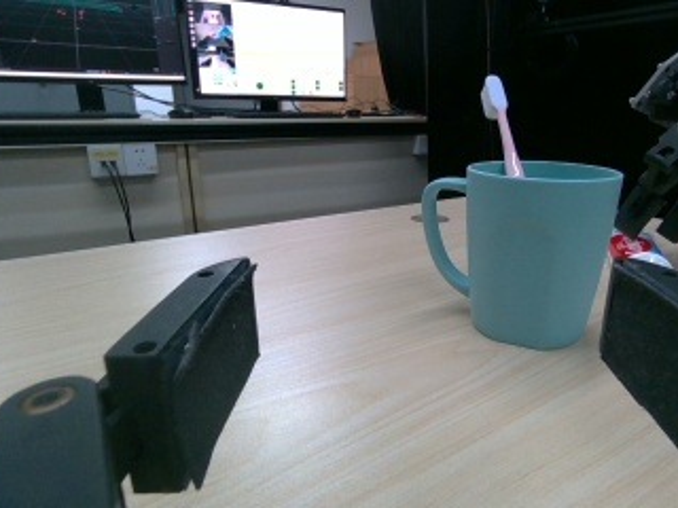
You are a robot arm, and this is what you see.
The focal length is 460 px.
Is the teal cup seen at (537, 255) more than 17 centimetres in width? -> no
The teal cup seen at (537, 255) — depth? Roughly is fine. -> 0.25 metres
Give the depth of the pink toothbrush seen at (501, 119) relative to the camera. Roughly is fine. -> 0.32 metres
